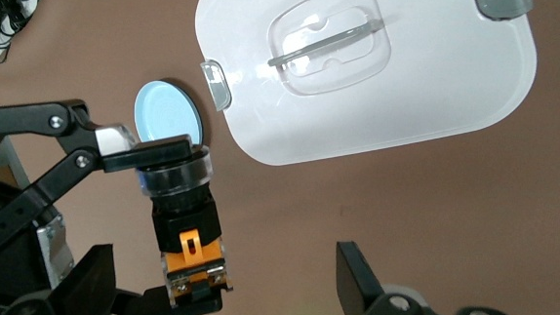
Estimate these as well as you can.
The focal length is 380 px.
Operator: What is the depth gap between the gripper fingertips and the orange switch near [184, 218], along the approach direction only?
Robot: Estimated 0.019 m.
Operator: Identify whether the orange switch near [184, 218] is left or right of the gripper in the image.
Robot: Going by the photo, left.
